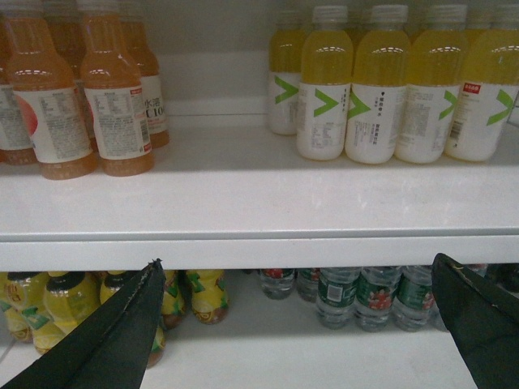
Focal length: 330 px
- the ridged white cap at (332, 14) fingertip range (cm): 37
